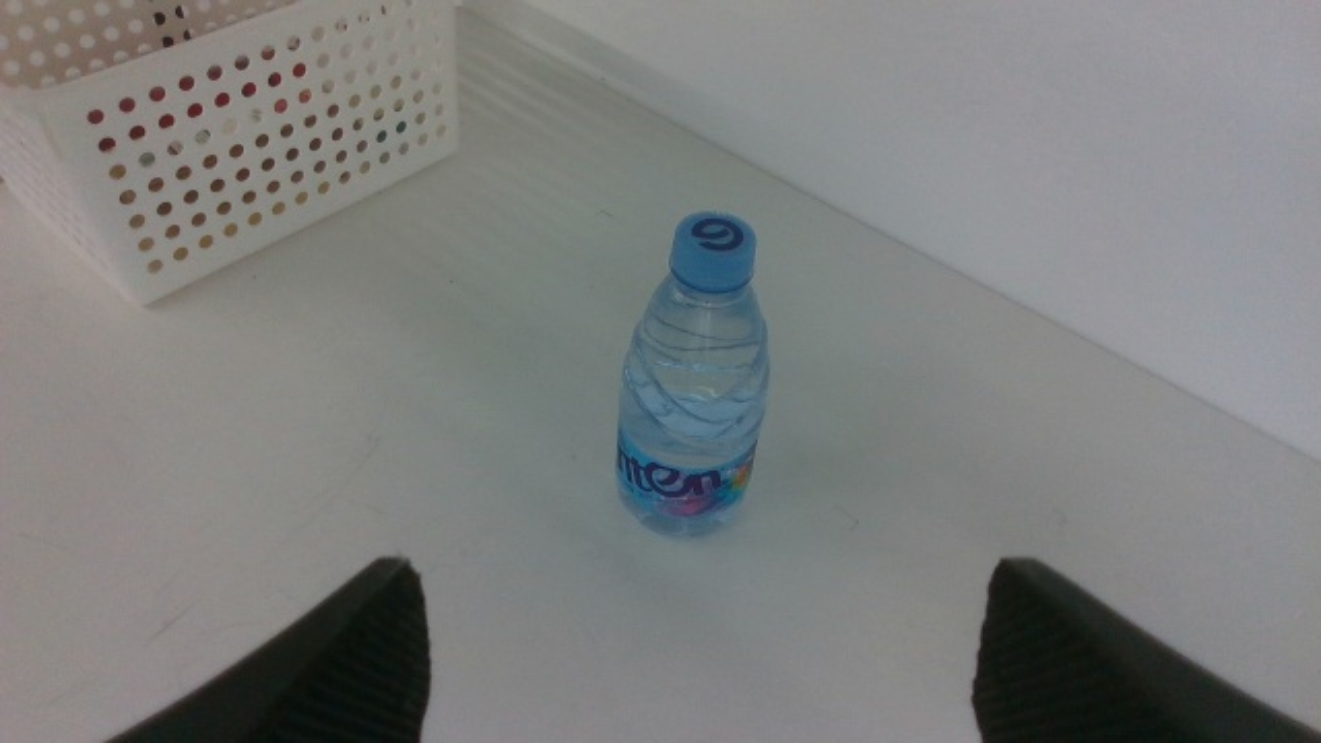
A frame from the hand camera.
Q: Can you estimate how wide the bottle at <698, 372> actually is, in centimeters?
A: about 5.8 cm
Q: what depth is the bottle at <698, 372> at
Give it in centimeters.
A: about 36.1 cm
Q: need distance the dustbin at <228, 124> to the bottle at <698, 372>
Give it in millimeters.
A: about 301 mm
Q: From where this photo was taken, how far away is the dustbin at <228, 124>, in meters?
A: about 0.490 m
